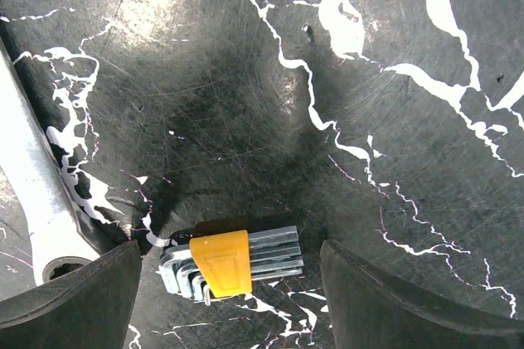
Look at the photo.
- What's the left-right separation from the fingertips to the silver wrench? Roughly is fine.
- 6 cm left.
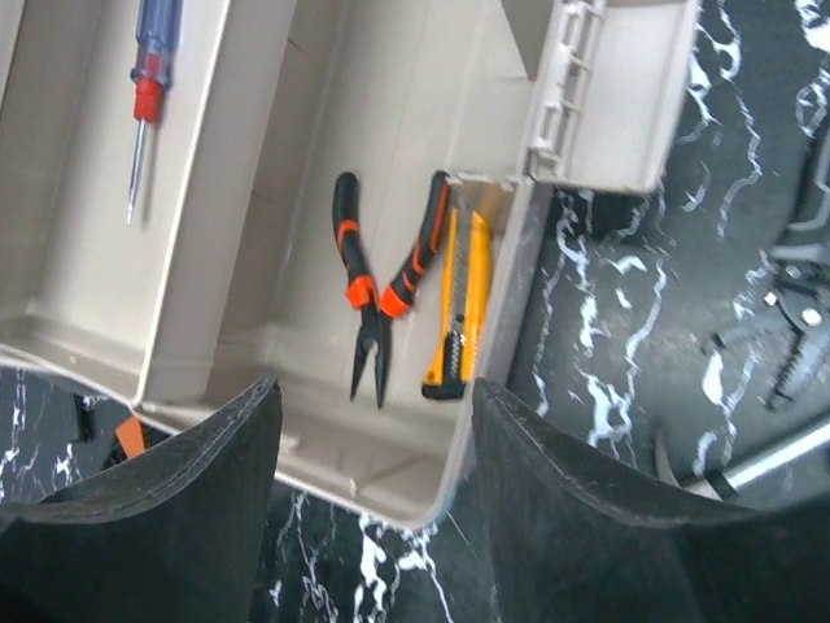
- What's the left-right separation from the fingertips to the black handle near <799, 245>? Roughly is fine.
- 21 cm right.
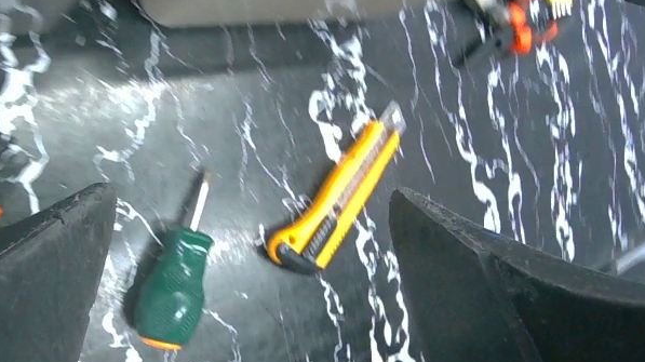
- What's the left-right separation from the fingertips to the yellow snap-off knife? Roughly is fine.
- 3 cm right.
